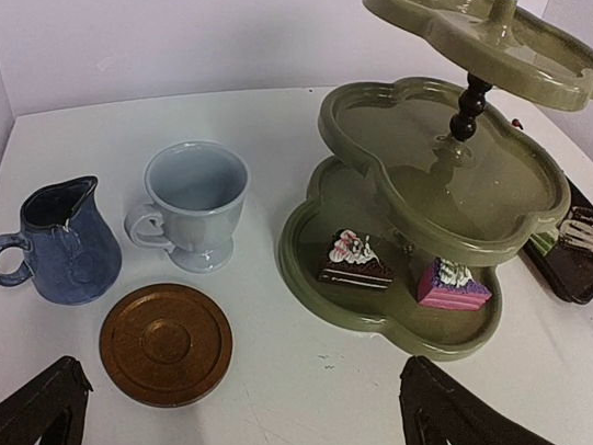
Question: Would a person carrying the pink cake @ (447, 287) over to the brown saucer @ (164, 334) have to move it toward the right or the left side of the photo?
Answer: Left

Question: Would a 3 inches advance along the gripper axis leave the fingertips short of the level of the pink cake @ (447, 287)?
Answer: Yes

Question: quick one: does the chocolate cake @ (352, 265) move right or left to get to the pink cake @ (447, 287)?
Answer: Right

